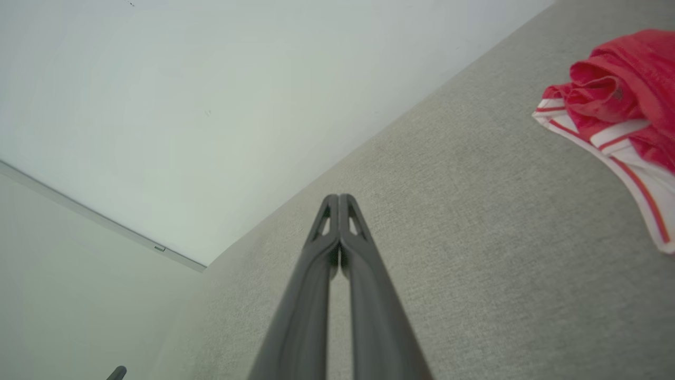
Q1. Say which is more distant from the camera: the surface at (x=143, y=311) or the surface at (x=215, y=74).
A1. the surface at (x=143, y=311)

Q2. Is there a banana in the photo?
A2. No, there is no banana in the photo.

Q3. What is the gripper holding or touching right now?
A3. Nothing that can be seen.

Q4. Estimate the depth separation of the surface at (x=293, y=144) relative to the surface at (x=603, y=237).
A4. 54.6 centimetres

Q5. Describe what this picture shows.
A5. A closed gray gripper points out over a speckled gray surface, with a crumpled red and white cloth on the right and plain pale panels on the left.

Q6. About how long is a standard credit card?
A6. A standard credit card is about 8.6 centimeters long.

Q7. How far off is the garment seen at (x=616, y=84) from whoever took this picture?
A7. 15.3 centimetres

Q8. What's the as-the-crow-flies distance from the garment seen at (x=616, y=84) to the surface at (x=244, y=162)?
A8. 73.7 centimetres

